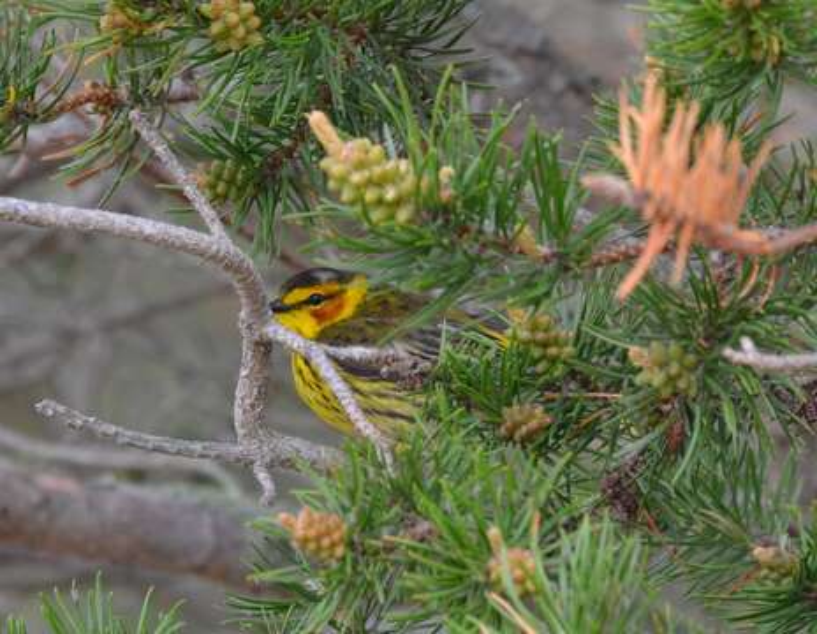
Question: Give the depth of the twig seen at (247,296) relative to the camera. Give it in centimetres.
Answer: 72.3

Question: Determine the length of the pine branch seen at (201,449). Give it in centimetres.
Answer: 10.5

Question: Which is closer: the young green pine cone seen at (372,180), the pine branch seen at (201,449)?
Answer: young green pine cone

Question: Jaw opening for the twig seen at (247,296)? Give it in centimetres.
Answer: 0.9

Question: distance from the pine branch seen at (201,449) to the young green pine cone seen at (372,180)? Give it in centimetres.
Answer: 15.4

